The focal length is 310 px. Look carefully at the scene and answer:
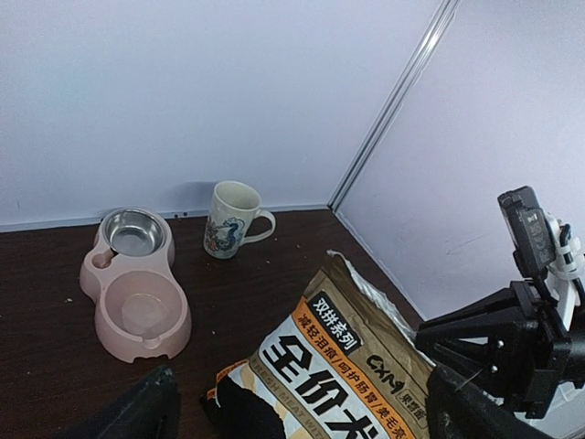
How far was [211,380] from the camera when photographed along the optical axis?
1.364 feet

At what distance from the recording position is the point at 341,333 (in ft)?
0.803

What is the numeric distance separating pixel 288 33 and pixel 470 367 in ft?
2.007

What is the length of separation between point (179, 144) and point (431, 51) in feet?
2.303

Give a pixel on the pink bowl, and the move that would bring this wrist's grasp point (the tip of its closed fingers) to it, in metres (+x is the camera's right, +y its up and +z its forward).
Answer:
(147, 344), offset (-0.215, -0.108, 0.281)

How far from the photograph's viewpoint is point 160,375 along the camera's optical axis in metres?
0.083

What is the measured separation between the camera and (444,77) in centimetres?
69.5

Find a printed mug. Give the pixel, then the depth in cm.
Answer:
[232,220], 54.9 cm

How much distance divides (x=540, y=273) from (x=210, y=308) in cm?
49.2

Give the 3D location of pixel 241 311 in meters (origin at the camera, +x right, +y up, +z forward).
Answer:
(-0.107, -0.150, 0.542)

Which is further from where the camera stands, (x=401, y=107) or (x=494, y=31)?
(x=401, y=107)

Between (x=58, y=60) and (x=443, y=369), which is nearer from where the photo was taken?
(x=443, y=369)

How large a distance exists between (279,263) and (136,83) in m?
0.470

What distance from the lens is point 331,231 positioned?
0.863m

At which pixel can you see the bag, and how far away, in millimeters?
(366, 365), 234 millimeters

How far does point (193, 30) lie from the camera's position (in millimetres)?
427

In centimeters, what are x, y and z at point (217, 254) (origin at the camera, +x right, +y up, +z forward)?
(-16.8, -5.1, 60.5)

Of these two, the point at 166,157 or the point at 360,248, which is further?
the point at 360,248

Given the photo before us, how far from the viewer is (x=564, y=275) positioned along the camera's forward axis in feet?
0.453

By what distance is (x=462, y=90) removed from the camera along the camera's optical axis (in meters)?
0.663
